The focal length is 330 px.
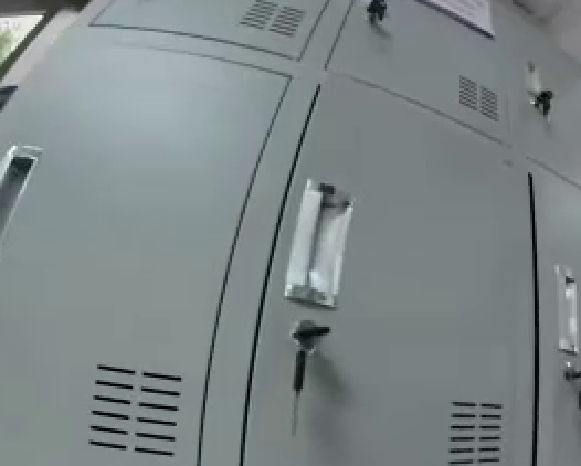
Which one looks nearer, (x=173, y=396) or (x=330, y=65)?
(x=173, y=396)

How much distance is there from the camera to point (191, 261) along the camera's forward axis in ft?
0.93

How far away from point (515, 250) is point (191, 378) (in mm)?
351

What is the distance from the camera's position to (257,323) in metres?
0.27

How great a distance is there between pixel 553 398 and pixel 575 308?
126mm

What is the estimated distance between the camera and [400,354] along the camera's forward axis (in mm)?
251

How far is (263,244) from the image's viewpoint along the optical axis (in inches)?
11.65

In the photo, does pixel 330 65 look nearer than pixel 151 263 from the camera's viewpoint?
No

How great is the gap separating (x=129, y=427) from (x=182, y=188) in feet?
0.63

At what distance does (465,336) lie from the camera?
26.7 centimetres

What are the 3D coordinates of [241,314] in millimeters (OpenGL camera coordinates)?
(-40, -62, -268)

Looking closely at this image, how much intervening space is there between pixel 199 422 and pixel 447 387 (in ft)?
0.67

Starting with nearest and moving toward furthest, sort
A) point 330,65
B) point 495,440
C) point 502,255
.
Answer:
point 495,440, point 502,255, point 330,65

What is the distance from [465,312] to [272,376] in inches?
7.33

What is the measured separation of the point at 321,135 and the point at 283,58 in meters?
0.13

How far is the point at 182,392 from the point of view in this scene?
24.0 centimetres

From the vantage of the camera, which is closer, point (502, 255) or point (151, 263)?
point (151, 263)

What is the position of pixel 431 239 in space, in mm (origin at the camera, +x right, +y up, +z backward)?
(132, -1, -306)

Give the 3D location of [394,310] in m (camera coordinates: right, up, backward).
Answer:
(0.084, -0.063, -0.267)

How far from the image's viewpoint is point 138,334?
0.26 m

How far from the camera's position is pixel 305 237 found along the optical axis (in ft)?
0.91

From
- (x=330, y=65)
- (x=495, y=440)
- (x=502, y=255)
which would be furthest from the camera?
(x=330, y=65)

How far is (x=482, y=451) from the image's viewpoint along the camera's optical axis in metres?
0.22
